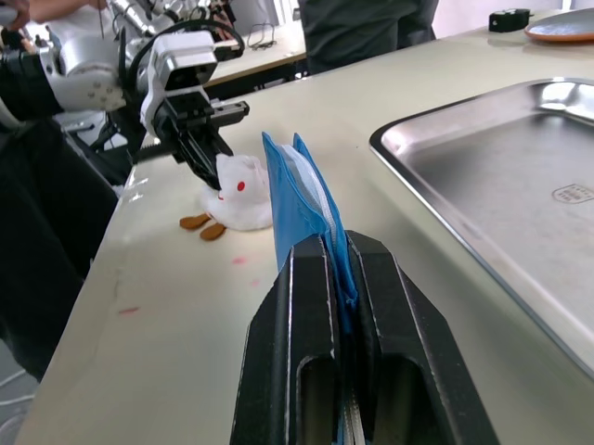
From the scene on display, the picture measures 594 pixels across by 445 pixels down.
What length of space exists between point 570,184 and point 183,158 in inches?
11.99

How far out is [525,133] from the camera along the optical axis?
314 mm

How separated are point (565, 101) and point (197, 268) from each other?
36.1 centimetres

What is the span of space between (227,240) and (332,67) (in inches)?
27.61

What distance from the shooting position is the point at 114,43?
0.337 metres

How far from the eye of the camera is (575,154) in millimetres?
272

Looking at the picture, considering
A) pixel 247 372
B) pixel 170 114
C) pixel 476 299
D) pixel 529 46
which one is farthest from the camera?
pixel 529 46

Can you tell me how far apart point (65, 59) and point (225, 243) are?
0.742 feet

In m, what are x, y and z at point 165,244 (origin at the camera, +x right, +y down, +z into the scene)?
(-0.109, 0.022, 0.307)

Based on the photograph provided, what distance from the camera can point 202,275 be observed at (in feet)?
0.859

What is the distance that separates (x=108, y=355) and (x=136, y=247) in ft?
0.373

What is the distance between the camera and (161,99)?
0.304 m

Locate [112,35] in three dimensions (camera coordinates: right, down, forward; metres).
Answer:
(-0.198, -0.199, 0.392)

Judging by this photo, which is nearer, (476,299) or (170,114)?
(476,299)

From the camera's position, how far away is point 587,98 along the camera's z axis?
32.7cm

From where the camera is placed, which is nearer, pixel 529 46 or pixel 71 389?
pixel 71 389

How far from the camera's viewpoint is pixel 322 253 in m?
0.076

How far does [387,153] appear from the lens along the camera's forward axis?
304mm

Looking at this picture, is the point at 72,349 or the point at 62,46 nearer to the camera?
the point at 72,349

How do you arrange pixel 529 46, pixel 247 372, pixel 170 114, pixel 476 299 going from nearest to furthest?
pixel 247 372 → pixel 476 299 → pixel 170 114 → pixel 529 46

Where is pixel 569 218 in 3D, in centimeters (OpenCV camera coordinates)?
(16.6, 0.0, 21.7)

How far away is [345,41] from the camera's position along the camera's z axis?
834mm

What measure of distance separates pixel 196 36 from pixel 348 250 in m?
0.267
